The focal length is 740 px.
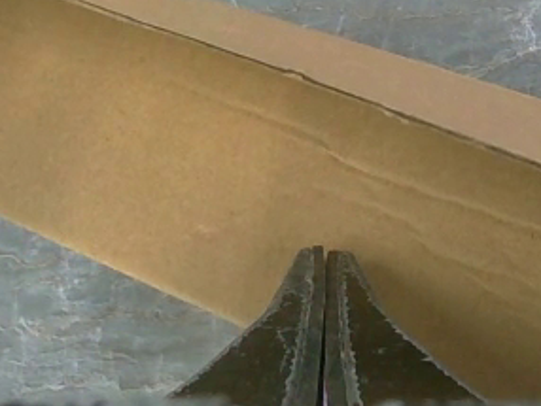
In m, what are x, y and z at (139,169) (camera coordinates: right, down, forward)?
(-0.029, -0.008, 0.169)

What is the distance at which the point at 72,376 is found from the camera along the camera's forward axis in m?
0.36

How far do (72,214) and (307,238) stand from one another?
55 millimetres

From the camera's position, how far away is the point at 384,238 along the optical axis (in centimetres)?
14.7

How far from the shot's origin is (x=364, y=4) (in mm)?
363

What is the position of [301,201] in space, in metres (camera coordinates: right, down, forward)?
(0.007, 0.000, 0.155)

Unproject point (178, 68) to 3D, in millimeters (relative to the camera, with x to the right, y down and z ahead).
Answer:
(-21, -31, 171)

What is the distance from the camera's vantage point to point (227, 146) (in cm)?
16.3

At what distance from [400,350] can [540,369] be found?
5.0 centimetres

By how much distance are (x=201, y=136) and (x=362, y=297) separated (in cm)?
6.5

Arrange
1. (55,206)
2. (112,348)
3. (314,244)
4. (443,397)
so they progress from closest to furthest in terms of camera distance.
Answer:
(443,397) → (314,244) → (55,206) → (112,348)

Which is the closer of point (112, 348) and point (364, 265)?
point (364, 265)

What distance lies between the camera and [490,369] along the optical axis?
133 mm

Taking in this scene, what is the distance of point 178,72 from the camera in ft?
0.56

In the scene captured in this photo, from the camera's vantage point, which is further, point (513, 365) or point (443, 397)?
point (513, 365)

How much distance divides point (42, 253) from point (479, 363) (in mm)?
288

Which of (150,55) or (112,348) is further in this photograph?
(112,348)

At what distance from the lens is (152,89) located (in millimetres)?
172

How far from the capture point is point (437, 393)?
79 millimetres

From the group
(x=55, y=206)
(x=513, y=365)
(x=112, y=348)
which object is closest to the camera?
(x=513, y=365)

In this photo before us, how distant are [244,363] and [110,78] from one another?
0.10 meters

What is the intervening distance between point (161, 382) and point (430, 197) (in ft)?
0.76

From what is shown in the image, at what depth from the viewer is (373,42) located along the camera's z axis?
0.36m
